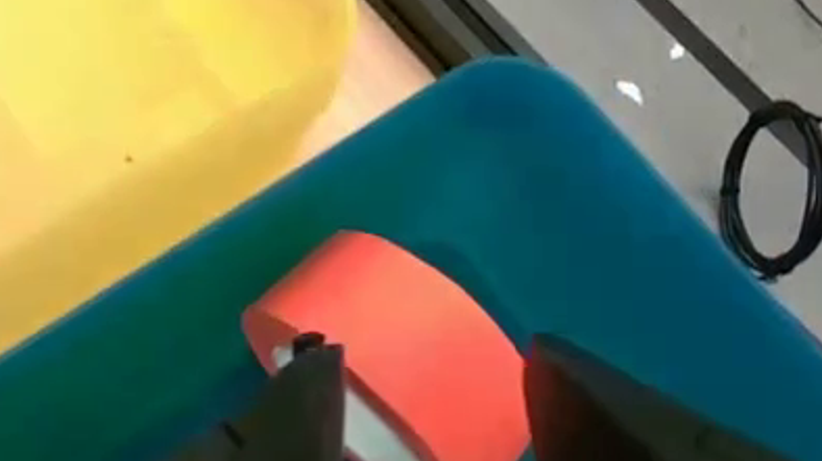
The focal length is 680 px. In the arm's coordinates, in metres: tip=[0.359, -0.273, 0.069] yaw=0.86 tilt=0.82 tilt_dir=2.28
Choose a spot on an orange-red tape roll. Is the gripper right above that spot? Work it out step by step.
Orange-red tape roll: pixel (397, 357)
Going straight down, the gripper lands at: (426, 367)
Error right in the image ≈ -0.005 m
Error up in the image ≈ 0.001 m
Image right, in the arm's axes = (cos(yaw), sin(yaw)) = (cos(0.86), sin(0.86)) = (0.652, 0.758)
Image up, in the arm's axes = (-sin(yaw), cos(yaw)) = (-0.758, 0.652)
Move = error right * image right + error up * image up = -0.005 * (0.652, 0.758) + 0.001 * (-0.758, 0.652) = (-0.004, -0.003) m
Goal = tip + move = (0.359, -0.273) + (-0.004, -0.003) = (0.355, -0.276) m
Length of the move = sqrt((-0.004)^2 + (-0.003)^2) = 0.005 m
Lined up (within 0.02 m)? 0.005 < 0.02, so yes
